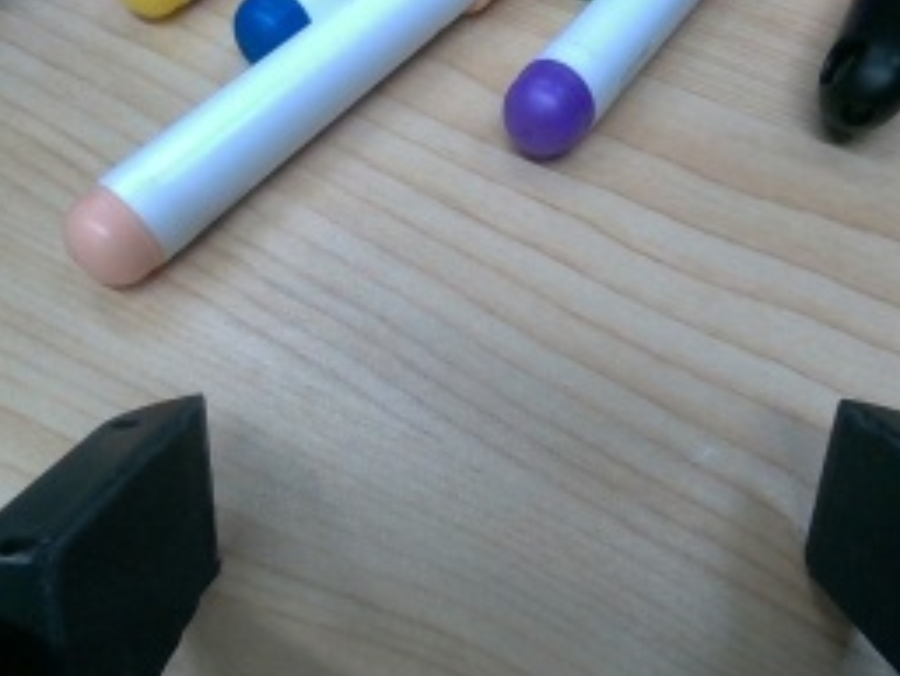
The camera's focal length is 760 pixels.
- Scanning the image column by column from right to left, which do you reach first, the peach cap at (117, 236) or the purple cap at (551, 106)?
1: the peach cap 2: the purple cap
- 2
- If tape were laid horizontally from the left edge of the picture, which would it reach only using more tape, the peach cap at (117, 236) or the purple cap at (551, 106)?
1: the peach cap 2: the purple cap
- 2
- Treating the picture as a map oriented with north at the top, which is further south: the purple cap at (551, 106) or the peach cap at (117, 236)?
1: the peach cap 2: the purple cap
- 1
